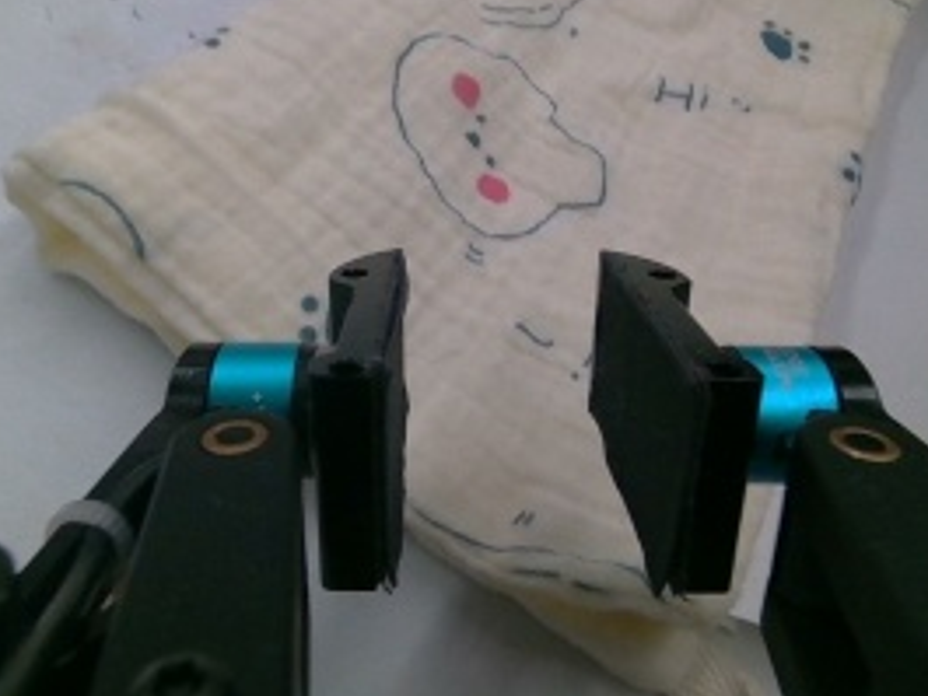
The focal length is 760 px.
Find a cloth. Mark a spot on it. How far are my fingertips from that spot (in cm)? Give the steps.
Where the fingertips would meet: pixel (492, 330), depth ≈ 11.4 cm
Cloth: pixel (565, 78), depth ≈ 20.0 cm
Forward = object depth - fingertip depth = 20.0 - 11.4 = 8.6 cm
Right of the fingertips ≈ 2.7 cm
Down from the fingertips ≈ -6.1 cm
Total distance = √(forward² + right² + down²) = √(8.6² + 2.7² + (-6.1)²) = 10.9 cm
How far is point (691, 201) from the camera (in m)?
0.18
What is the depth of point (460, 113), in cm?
17.6
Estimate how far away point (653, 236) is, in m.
0.17
